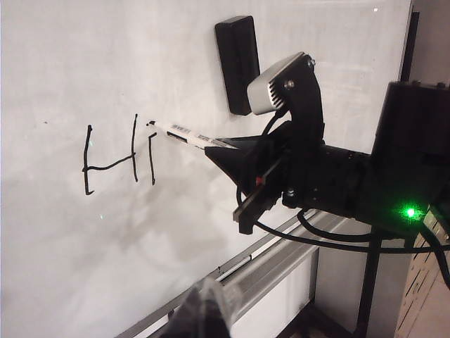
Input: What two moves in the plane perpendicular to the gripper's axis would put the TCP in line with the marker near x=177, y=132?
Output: 53 mm left, then 56 mm down
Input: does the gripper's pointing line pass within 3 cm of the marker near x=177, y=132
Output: no
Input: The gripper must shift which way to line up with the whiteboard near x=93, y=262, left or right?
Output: left
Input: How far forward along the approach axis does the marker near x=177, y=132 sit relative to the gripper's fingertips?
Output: about 267 mm
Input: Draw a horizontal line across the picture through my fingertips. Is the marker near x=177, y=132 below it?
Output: no
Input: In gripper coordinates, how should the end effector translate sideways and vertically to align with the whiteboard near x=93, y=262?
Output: 149 mm left, then 189 mm down
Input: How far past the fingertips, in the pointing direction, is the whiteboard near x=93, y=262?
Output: about 201 mm
